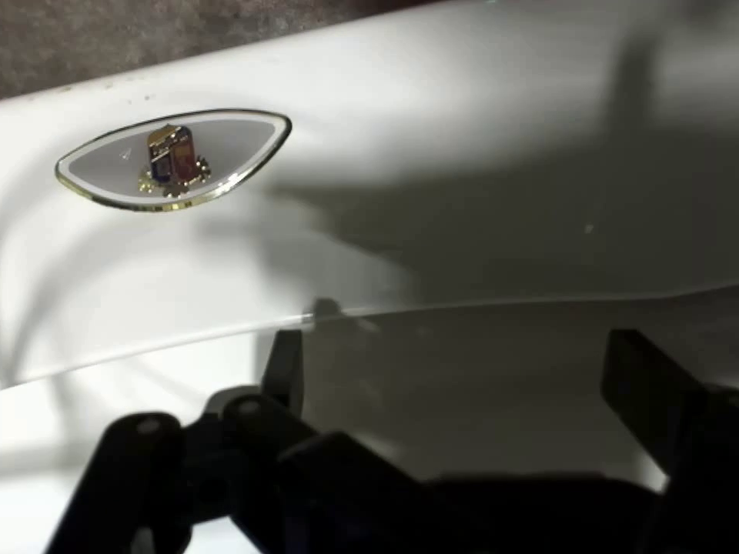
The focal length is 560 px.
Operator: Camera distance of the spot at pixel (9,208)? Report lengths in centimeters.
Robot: 22.4 centimeters.
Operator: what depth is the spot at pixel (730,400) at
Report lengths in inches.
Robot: 4.7 inches.
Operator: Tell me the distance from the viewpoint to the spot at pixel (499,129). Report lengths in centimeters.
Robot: 22.0 centimeters.
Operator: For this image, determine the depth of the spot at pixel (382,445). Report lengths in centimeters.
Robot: 21.3 centimeters.
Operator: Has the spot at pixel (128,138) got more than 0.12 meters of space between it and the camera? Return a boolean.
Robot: True
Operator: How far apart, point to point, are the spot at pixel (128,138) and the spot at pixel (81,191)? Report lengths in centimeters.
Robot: 2.8 centimeters.
